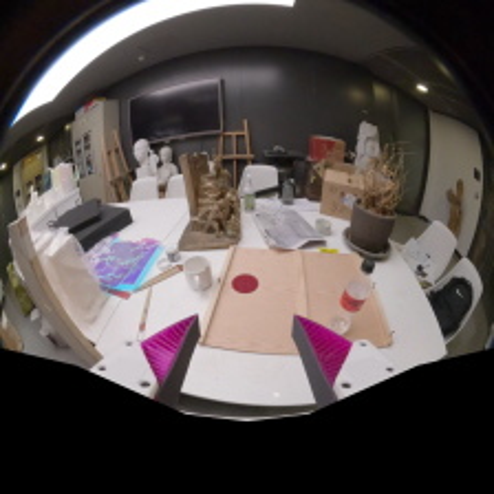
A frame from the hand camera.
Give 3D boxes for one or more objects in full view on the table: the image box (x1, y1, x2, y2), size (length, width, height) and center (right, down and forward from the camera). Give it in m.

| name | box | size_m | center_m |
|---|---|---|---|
| white mug | [183, 256, 212, 291] | [0.092, 0.083, 0.085] | [-0.165, 0.092, 0.623] |

